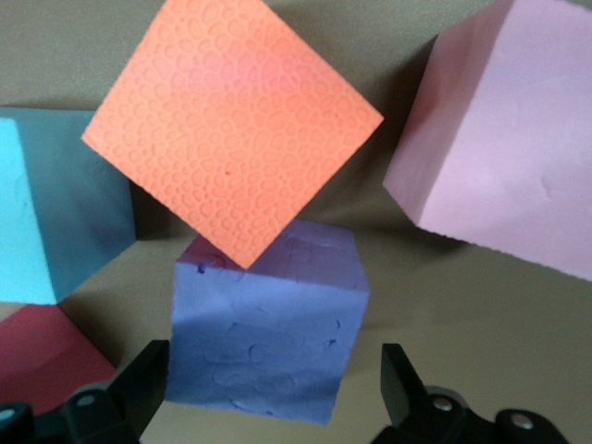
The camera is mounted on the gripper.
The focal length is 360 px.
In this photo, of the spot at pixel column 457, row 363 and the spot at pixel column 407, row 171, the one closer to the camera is the spot at pixel column 407, row 171.
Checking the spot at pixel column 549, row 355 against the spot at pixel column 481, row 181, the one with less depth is the spot at pixel column 481, row 181.
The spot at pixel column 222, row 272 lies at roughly 0.11m from the camera.
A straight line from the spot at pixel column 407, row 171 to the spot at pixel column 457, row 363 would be 0.12m long.
